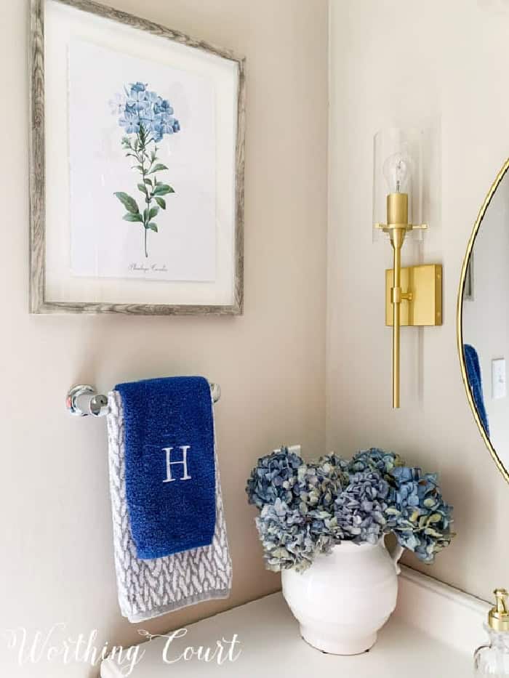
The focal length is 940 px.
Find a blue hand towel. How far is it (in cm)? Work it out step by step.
Position in the image: (169, 463)
Edges: (167, 378), (171, 554)
Apparent span = √((171 − 167)² + (554 − 378)²) = 176 px
True span ≈ 28.0 cm
Distance = focal length × true span ÷ apparent span = 940 × 28.0 ÷ 176 = 149.5 cm
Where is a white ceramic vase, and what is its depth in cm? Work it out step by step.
Position in the image: (344, 596)
Edges: (302, 635), (399, 546)
Apparent span = √((399 − 302)² + (635 − 546)²) = 132 px
True span ≈ 21.0 cm
Distance = focal length × true span ÷ apparent span = 940 × 21.0 ÷ 132 = 149.5 cm
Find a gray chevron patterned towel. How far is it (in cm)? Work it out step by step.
Position in the image: (166, 572)
Edges: (109, 395), (185, 604)
Apparent span = √((185 − 109)² + (604 − 395)²) = 222 px
True span ≈ 35.1 cm
Distance = focal length × true span ÷ apparent span = 940 × 35.1 ÷ 222 = 148.6 cm
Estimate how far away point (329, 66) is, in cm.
181.1
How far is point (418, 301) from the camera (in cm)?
161.6
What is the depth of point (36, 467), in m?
1.459
